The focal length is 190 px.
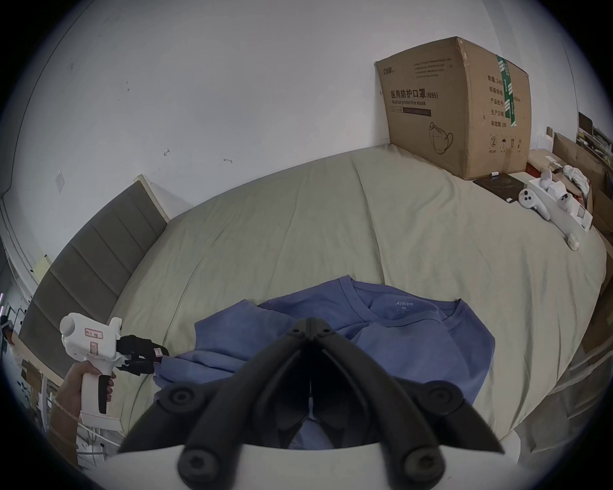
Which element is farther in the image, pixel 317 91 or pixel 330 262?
pixel 317 91

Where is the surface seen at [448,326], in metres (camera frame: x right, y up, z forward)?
(0.196, -0.114, 0.194)

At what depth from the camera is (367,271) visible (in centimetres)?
32.4

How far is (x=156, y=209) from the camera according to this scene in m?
0.935

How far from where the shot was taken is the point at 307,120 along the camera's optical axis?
2.702 feet

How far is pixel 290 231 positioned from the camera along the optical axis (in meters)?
0.488

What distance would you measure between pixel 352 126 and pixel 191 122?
0.875 metres

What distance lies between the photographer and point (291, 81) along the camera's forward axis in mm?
682

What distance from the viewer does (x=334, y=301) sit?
28.3cm

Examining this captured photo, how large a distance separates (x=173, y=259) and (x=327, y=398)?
2.356ft

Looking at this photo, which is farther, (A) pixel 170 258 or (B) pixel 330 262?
(A) pixel 170 258

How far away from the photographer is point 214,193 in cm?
101.1

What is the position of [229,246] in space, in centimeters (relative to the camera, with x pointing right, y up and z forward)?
(-22.7, -0.5, 52.2)

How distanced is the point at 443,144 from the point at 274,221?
26.79 inches

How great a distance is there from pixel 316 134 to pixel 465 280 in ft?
3.062

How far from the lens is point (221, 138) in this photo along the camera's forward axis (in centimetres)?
82.2

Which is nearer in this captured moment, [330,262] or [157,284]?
[330,262]

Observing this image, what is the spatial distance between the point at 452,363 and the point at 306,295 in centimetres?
24.4

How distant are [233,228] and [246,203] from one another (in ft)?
0.602

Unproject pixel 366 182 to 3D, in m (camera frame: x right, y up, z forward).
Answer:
(0.202, 0.210, 0.583)

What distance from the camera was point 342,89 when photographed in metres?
0.724

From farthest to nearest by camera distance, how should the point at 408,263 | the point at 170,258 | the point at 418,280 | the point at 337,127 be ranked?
the point at 337,127 > the point at 170,258 > the point at 408,263 > the point at 418,280

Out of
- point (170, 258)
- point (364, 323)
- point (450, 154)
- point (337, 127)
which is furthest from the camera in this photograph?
point (337, 127)
